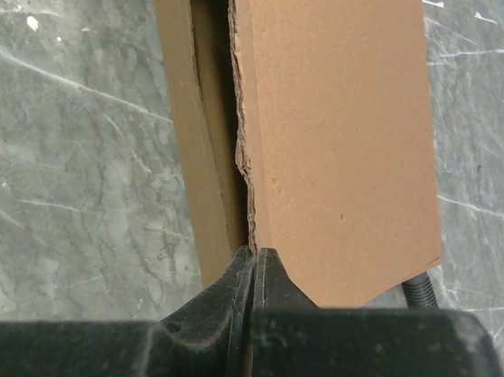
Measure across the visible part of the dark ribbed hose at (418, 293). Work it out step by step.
Actual size ≈ 2.6 cm
Opposite edges: (405, 298), (432, 289)
Apparent size = √((432 - 405)² + (298 - 289)²) = 28 px
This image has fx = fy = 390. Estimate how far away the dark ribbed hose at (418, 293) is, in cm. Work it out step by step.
Depth = focal length · actual size / apparent size = 390 · 2.6 / 28 = 36.2 cm
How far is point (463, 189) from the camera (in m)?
0.438
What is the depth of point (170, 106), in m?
0.269
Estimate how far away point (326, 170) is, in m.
0.225
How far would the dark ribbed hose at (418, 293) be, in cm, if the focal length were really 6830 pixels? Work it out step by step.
Depth = focal length · actual size / apparent size = 6830 · 2.6 / 28 = 634.2 cm
